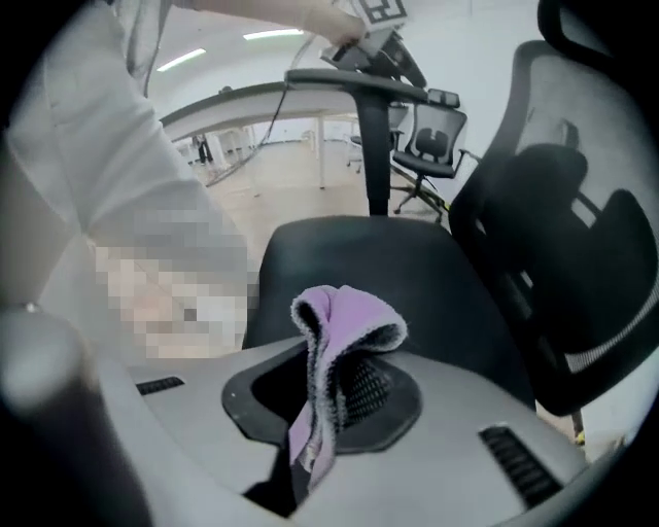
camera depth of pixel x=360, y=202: 54.9 inches
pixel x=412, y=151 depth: 50.2 inches
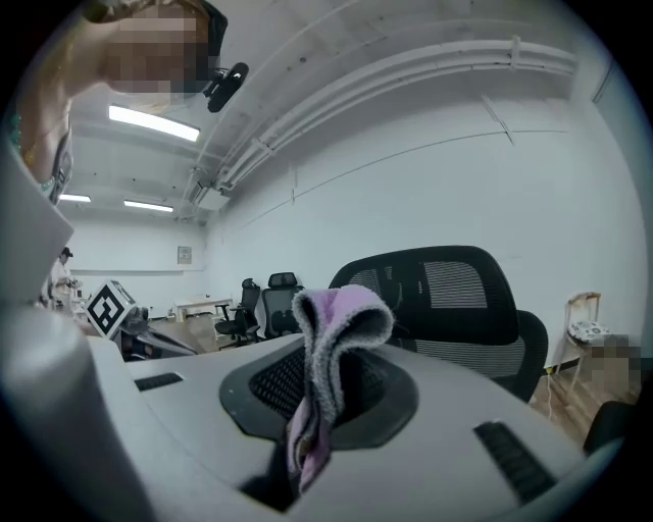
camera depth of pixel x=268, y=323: 63.4 inches
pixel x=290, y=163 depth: 81.7 inches
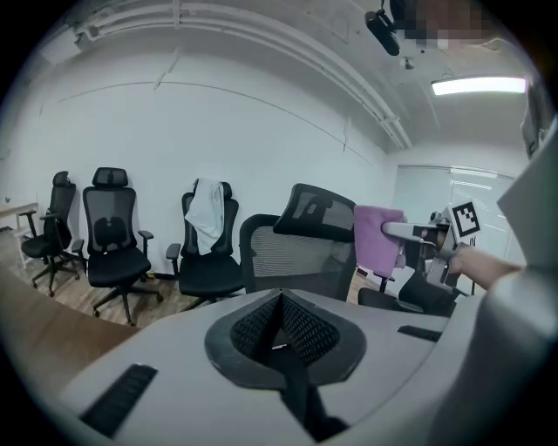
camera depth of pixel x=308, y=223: 17.0 inches
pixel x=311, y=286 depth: 18.3 inches
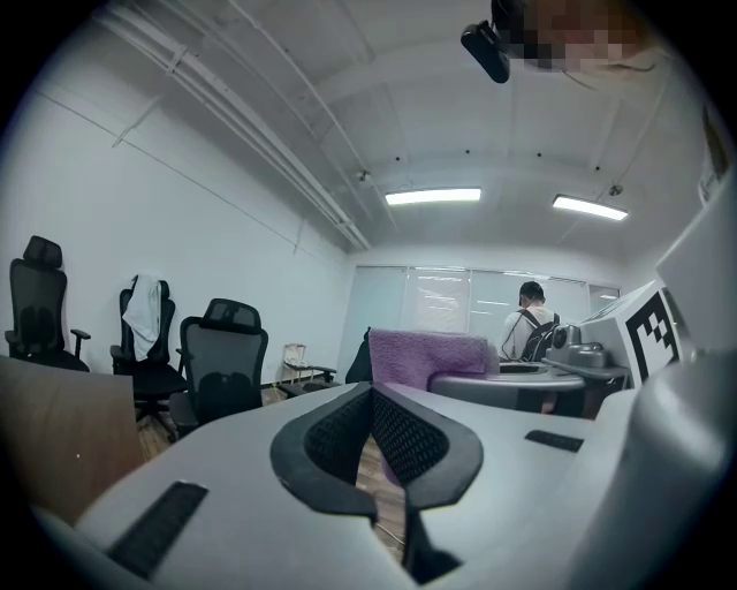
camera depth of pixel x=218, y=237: 56.3 inches
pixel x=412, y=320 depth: 111.3 inches
